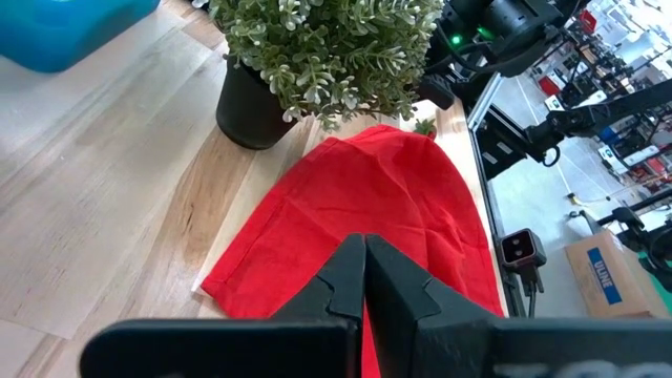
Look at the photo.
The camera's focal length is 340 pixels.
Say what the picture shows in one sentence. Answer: The picture shows a black gripper over a red cloth on a wooden table, next to a potted plant, with a cluttered workshop in the background.
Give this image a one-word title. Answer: Workspace
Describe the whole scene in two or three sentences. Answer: A red cloth lies on a light wood tabletop beside a leafy plant in a black pot, with part of a blue plastic object at the upper left. Black gripper fingers reach in from the bottom edge. Beyond the table, a cluttered workspace with black robotic equipment, cables and a cardboard box on a pale floor can be seen.
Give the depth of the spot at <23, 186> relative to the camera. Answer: 19.9 cm
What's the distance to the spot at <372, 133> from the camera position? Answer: 43.1 cm
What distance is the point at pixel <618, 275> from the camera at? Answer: 273.2 cm
